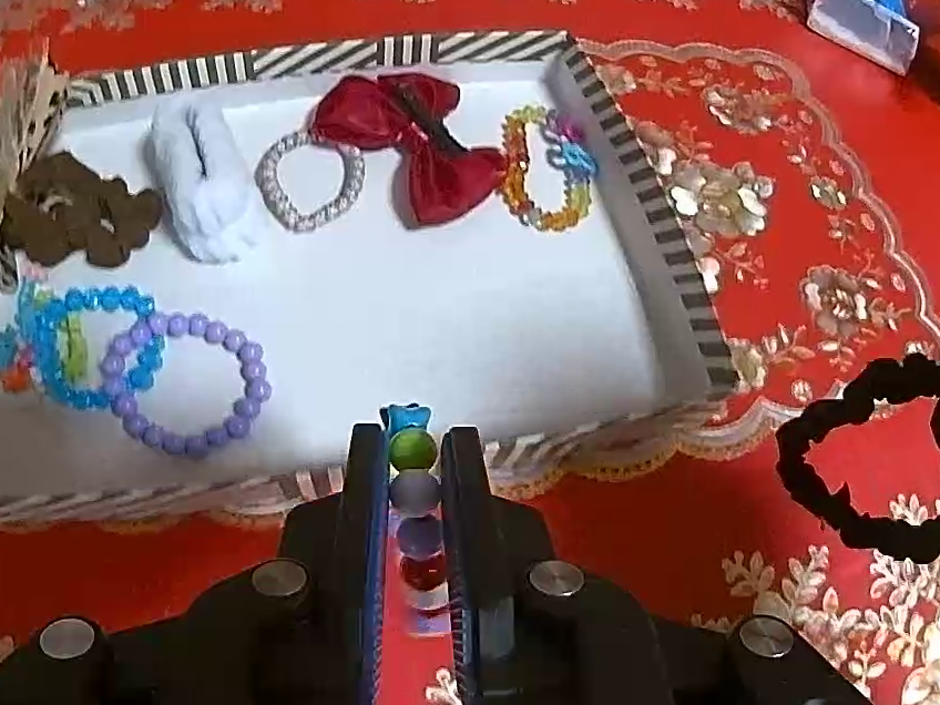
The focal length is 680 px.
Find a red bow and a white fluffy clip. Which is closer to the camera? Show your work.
Red bow: at (396, 110), depth ≈ 34.6 cm
White fluffy clip: at (198, 164), depth ≈ 28.5 cm
Comparison: 28.5 < 34.6
Closer: white fluffy clip
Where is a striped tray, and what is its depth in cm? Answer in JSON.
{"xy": [642, 249], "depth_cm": 31.5}
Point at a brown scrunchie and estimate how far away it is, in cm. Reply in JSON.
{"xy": [63, 210], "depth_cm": 29.9}
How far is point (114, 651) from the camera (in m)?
0.06
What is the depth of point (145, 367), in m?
0.28
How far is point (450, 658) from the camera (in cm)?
22.4
